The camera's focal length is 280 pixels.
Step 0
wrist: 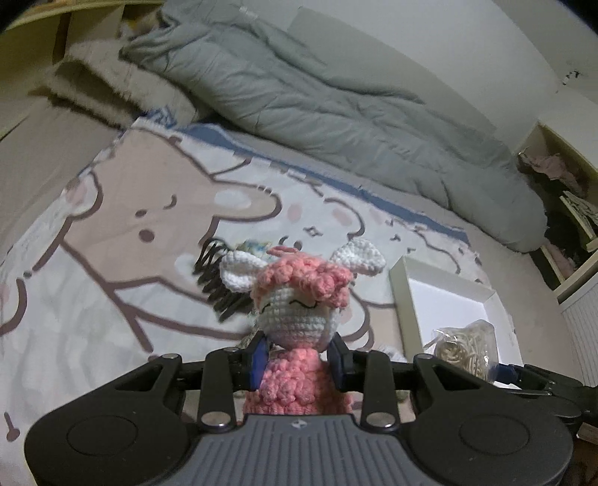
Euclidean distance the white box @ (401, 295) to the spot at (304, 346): 37.0 centimetres
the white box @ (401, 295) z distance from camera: 45.3 centimetres
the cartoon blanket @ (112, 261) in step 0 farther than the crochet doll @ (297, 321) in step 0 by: 17.8 centimetres
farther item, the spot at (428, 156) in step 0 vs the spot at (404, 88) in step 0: the spot at (404, 88) in step 0
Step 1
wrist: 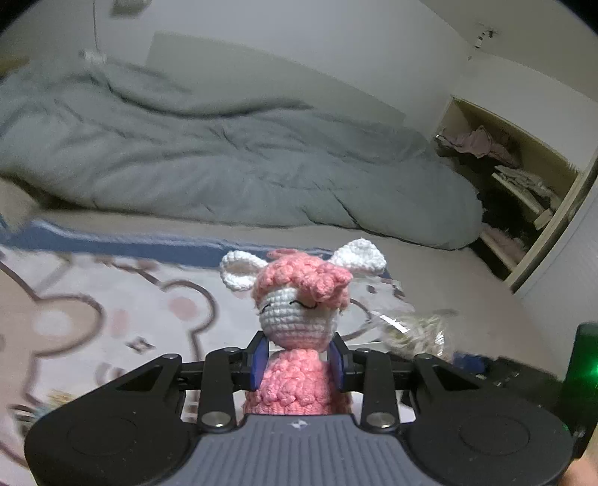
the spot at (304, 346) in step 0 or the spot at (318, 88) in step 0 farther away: the spot at (318, 88) in step 0
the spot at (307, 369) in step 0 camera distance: 11.8 centimetres
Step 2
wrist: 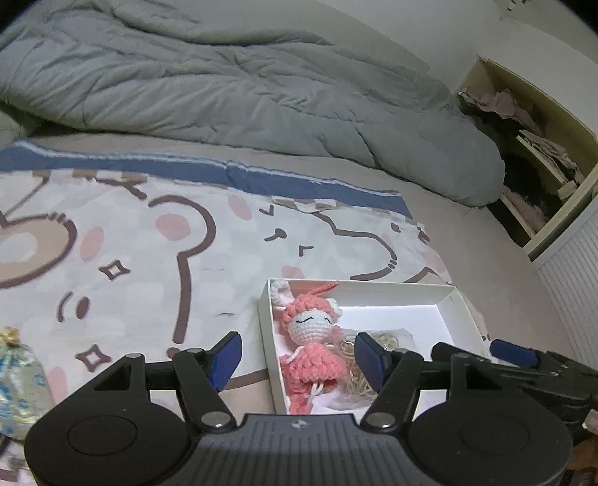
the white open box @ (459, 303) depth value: 39.0 centimetres
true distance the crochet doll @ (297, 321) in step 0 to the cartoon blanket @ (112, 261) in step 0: 30.2 centimetres
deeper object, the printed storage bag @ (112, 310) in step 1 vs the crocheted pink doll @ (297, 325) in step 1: the printed storage bag
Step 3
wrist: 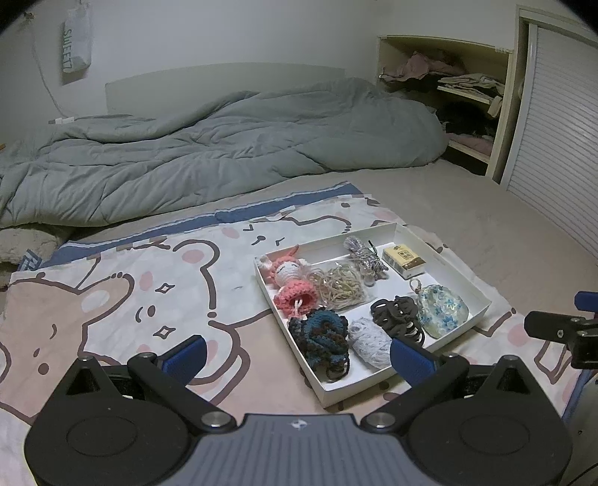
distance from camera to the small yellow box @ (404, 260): 49.1 centimetres
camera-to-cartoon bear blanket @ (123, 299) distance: 42.9 centimetres
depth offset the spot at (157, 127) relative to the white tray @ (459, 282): 38.7 centimetres
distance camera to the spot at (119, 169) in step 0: 37.9 centimetres
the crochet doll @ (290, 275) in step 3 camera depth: 43.9 centimetres
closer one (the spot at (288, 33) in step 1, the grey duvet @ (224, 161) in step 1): the grey duvet @ (224, 161) in step 1
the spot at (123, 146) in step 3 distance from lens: 71.8 centimetres
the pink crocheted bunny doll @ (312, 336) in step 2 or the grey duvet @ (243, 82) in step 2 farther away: the grey duvet
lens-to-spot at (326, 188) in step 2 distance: 52.2 centimetres
